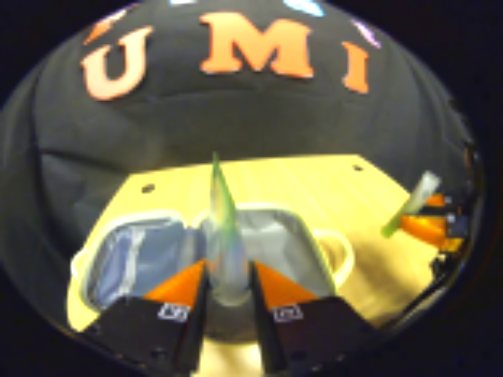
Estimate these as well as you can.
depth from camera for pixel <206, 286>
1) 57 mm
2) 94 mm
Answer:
2
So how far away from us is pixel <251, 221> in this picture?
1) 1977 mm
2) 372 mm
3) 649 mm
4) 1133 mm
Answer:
2
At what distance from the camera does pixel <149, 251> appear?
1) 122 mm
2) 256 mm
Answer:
2
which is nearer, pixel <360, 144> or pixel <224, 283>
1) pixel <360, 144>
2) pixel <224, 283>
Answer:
2
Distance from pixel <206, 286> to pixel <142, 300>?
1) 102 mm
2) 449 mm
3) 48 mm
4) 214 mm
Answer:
3
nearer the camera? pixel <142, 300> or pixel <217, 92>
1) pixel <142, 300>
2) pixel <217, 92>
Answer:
1
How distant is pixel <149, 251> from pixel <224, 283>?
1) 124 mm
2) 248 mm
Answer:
2
